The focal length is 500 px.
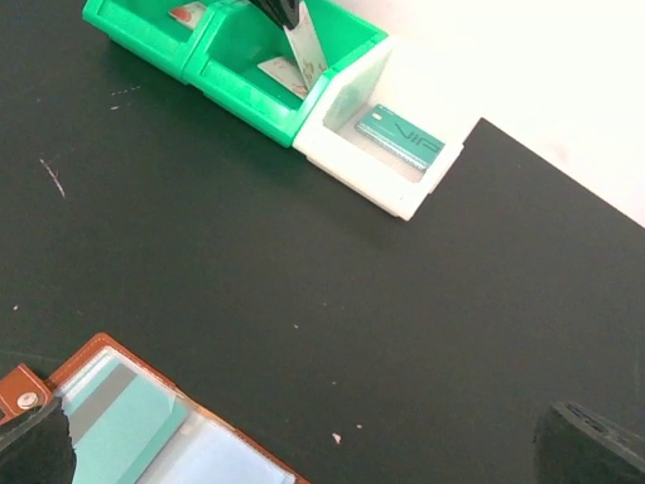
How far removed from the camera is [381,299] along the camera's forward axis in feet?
1.27

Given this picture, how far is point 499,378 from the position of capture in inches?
14.77

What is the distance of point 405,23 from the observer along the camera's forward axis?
654 millimetres

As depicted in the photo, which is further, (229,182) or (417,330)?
(229,182)

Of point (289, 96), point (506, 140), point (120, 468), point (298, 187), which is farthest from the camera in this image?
point (506, 140)

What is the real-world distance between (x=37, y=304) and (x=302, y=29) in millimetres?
356

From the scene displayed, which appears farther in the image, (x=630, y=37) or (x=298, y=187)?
(x=630, y=37)

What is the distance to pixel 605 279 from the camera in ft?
1.66

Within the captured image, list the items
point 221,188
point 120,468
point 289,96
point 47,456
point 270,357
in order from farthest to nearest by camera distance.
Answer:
point 289,96, point 221,188, point 270,357, point 120,468, point 47,456

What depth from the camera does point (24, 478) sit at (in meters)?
0.07

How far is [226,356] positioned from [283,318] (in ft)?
0.17

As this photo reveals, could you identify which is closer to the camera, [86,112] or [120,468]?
[120,468]

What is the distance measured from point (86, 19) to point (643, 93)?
57.1 centimetres

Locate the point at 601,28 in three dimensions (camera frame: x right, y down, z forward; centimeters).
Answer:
(29.0, -22.3, 53.8)

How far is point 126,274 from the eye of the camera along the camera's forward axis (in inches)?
12.83

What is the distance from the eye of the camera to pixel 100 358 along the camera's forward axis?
27.7cm

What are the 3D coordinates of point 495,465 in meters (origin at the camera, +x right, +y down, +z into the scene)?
(0.113, 0.147, 0.325)

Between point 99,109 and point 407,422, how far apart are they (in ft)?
1.18

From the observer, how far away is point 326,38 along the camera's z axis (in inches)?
21.53

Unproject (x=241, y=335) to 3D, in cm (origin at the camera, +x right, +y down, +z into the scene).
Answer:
(-5.4, 6.3, 32.4)

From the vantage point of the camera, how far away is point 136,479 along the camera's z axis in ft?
0.79

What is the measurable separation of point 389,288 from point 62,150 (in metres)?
0.28

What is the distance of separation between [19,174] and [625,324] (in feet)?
1.74
